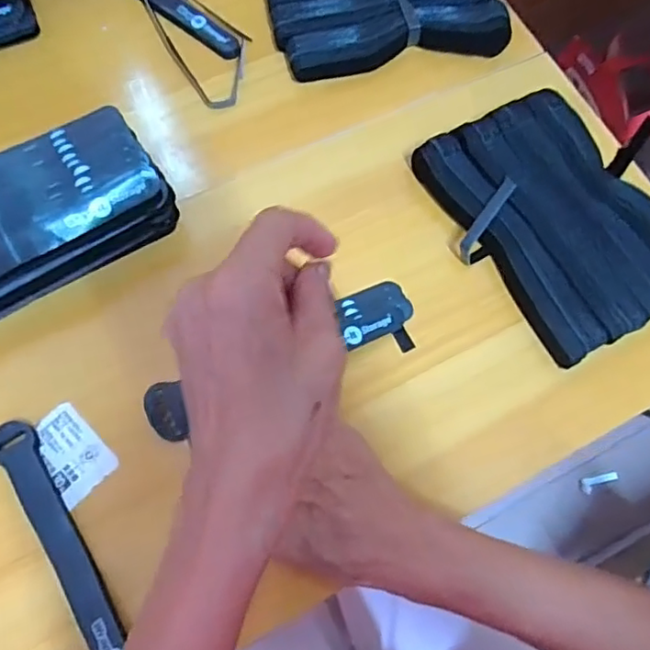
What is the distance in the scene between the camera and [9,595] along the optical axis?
377 millimetres

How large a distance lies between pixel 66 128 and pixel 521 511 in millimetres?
773

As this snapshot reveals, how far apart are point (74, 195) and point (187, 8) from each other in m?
0.23

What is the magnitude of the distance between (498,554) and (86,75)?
0.48 m

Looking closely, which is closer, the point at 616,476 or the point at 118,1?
the point at 118,1

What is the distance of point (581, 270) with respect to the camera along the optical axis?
0.43 meters

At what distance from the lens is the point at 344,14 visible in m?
0.50

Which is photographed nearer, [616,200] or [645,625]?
[645,625]

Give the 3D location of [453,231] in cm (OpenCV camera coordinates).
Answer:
(10.2, -7.4, 45.9)

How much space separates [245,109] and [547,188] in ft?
0.85

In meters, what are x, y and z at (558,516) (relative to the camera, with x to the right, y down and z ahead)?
(0.336, 0.272, 0.867)

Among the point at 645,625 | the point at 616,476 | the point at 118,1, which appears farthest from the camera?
the point at 616,476

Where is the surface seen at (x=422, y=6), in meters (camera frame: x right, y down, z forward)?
(0.089, -0.290, 0.514)

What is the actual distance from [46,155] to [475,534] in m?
0.36

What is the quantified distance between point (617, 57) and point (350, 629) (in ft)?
2.57

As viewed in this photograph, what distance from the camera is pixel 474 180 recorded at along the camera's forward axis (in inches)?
17.44

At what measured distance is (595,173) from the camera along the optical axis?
1.503 ft

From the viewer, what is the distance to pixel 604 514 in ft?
2.89

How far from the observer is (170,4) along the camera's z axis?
0.50m

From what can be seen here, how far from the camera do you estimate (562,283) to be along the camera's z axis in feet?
1.40

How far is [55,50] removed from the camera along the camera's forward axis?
0.49m

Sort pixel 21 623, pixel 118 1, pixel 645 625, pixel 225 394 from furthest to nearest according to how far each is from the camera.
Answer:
pixel 118 1 → pixel 21 623 → pixel 645 625 → pixel 225 394

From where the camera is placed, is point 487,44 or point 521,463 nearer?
point 521,463
